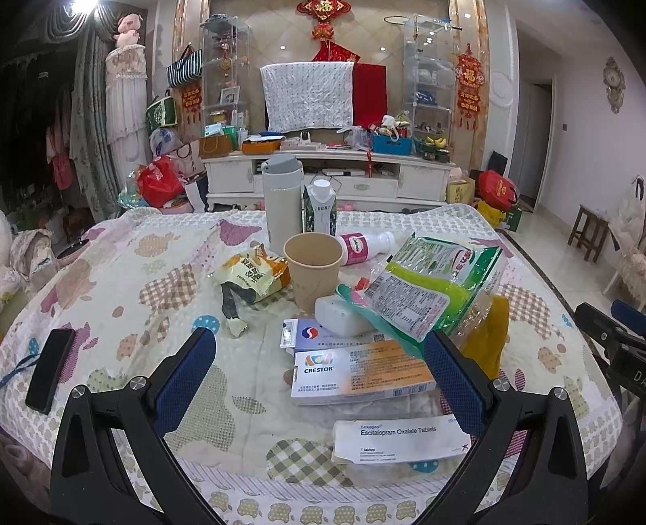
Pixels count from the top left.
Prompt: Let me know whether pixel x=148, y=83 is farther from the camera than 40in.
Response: Yes.

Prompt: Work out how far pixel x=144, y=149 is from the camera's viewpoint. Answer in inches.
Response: 70.0in.

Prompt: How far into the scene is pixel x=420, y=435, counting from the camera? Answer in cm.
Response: 16.4cm, roughly.

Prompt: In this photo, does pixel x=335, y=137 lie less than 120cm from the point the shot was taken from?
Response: No.

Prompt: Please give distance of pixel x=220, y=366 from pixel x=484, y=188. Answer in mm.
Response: About 2069mm.

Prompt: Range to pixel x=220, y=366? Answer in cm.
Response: Somewhere near 25.0cm.

